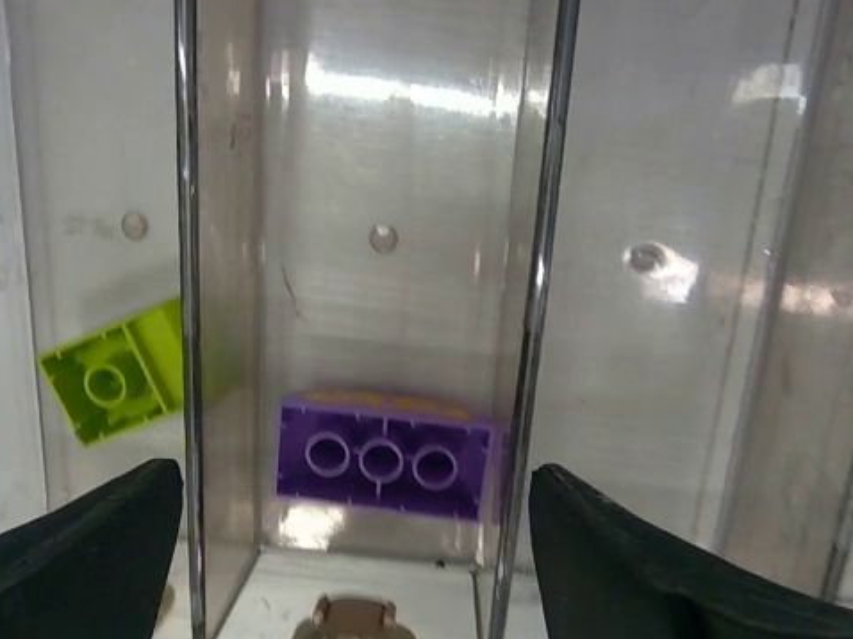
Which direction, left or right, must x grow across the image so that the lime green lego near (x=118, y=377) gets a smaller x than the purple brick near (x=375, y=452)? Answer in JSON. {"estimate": "right"}
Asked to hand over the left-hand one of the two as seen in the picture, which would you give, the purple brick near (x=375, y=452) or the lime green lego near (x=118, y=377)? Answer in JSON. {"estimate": "the lime green lego"}
